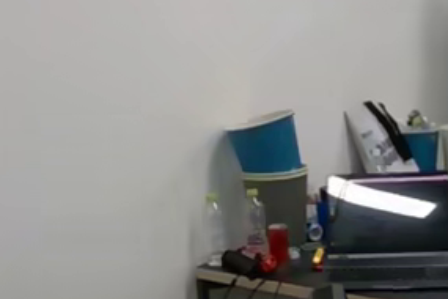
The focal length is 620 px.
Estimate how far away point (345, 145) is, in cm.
235.4
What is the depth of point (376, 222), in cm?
170.3
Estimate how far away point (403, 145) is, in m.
2.49
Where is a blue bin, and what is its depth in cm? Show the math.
Location: (269, 143)
Edges: (235, 150), (296, 139)
Size in pixels = sqrt((296 - 235)^2 + (150 - 139)^2) = 62 px
Physical size: about 17.7 cm
Distance = focal length * physical size / size in pixels = 620 * 17.7 / 62 = 177.0 cm
